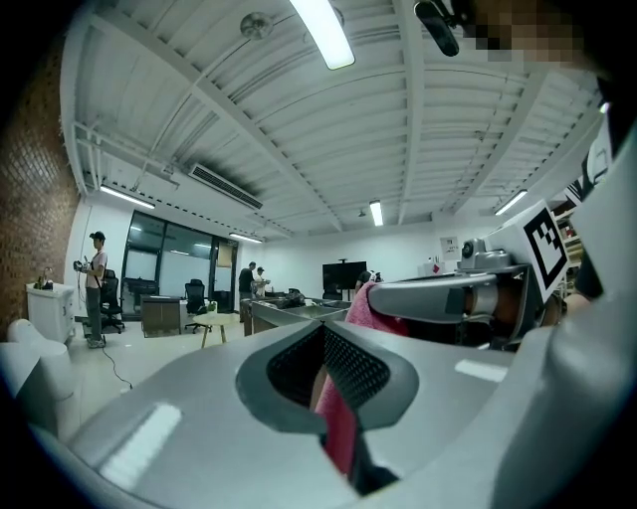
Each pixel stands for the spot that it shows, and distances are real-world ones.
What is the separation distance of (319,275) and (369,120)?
374.8 centimetres

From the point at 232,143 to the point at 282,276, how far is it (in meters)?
3.801

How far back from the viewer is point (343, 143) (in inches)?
78.88

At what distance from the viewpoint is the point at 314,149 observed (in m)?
2.076

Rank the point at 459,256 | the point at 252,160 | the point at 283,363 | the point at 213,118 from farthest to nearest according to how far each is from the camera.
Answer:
the point at 459,256 > the point at 252,160 > the point at 213,118 > the point at 283,363

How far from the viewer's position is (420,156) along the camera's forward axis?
6.931 feet

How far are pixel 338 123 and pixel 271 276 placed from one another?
4444 mm

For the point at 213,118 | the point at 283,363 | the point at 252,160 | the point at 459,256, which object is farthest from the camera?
the point at 459,256

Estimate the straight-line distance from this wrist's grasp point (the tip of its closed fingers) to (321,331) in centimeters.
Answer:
2.0

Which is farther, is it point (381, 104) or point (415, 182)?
point (415, 182)

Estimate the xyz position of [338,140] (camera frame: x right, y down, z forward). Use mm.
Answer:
(233, -1437, 1953)

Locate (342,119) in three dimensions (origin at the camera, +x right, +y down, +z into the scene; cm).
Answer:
(26.1, -155.9, 164.5)

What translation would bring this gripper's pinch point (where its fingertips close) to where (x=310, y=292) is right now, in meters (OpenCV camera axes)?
(-0.374, 1.491, 4.025)

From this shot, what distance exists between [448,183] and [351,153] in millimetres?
2393

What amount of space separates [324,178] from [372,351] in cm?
286.3

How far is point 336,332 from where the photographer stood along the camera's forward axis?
0.291 ft

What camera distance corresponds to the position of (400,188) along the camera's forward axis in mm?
2938

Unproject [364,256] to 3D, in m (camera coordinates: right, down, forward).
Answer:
(1.144, 0.490, 3.976)

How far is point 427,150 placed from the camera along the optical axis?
198.3 centimetres

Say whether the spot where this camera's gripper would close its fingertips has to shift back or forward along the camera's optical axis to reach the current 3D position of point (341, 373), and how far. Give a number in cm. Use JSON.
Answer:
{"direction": "back", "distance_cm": 3.4}

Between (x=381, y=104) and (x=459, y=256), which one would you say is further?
(x=459, y=256)

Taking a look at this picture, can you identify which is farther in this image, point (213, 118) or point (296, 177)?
point (296, 177)

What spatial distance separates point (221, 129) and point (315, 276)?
154.01 inches

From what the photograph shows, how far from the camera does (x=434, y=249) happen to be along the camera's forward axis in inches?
130.72

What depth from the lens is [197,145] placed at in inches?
61.80

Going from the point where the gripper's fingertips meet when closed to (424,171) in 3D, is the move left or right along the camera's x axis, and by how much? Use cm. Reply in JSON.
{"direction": "right", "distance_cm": 194.8}

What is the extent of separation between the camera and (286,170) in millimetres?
2258
